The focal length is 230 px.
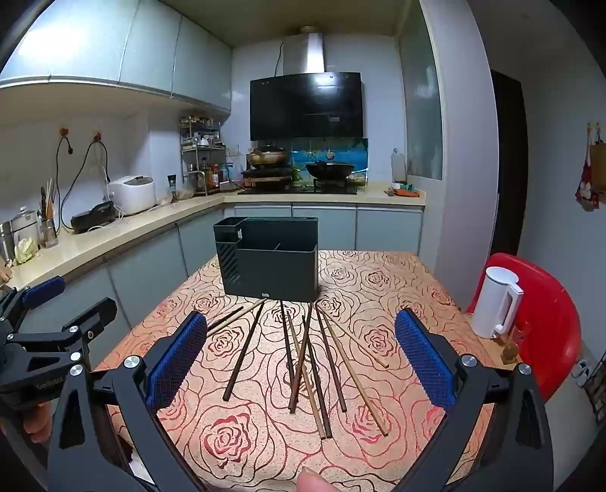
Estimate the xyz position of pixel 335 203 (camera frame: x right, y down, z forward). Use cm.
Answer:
(18.8, -24.8, 127.3)

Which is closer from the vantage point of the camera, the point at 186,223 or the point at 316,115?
the point at 186,223

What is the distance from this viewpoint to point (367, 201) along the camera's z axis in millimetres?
1225

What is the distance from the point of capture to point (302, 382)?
0.28 metres

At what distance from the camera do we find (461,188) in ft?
2.76

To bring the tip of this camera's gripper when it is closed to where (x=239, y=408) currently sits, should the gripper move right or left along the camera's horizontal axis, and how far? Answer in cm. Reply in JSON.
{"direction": "left", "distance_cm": 8.0}

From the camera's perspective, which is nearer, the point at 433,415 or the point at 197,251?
the point at 433,415

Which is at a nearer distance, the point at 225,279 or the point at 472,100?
the point at 225,279

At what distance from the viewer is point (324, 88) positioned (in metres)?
1.41

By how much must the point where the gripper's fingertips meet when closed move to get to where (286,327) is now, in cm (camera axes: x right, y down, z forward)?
(-2.8, 10.6, 27.1)

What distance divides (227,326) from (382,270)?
0.42 m

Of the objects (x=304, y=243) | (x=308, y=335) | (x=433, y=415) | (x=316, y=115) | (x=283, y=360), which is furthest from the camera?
(x=316, y=115)

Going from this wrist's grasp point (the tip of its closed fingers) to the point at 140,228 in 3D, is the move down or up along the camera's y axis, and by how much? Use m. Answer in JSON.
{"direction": "up", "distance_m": 0.114}

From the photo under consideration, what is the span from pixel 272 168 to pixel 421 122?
3.259 feet

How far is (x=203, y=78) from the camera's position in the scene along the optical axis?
123.3cm

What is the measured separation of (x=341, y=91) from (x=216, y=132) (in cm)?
104.2

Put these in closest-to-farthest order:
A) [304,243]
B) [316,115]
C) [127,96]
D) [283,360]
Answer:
[283,360]
[304,243]
[127,96]
[316,115]

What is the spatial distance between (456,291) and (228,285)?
1098 millimetres

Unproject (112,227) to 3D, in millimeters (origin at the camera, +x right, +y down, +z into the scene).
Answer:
(-845, -93, 791)

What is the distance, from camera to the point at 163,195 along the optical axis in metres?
1.30

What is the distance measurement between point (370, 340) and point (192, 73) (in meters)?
1.74

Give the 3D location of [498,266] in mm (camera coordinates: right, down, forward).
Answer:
(752, 71, 648)

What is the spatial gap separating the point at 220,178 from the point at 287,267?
147.0 centimetres

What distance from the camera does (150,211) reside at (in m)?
1.07

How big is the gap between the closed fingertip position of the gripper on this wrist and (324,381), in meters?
0.22

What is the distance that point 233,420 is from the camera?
21.9 cm

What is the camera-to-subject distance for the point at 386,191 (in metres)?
1.49
